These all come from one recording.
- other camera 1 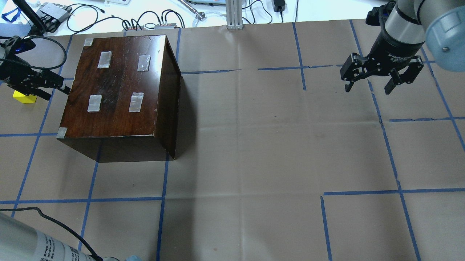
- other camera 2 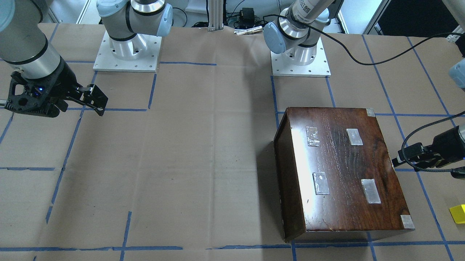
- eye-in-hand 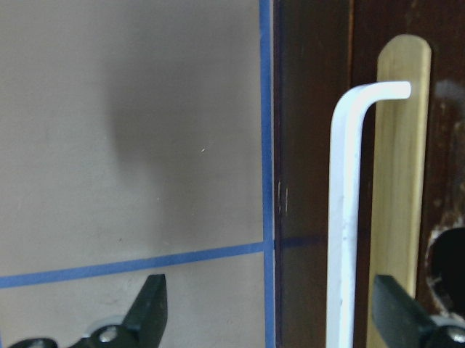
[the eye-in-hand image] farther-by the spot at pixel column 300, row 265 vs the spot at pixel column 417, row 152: 13.7 centimetres.
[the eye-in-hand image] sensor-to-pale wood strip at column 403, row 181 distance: 16.1 centimetres.
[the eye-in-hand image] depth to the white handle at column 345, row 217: 16.4 centimetres.
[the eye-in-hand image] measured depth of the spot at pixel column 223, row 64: 29.4 centimetres.
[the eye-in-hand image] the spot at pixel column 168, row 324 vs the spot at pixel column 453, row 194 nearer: The spot at pixel column 453, row 194.
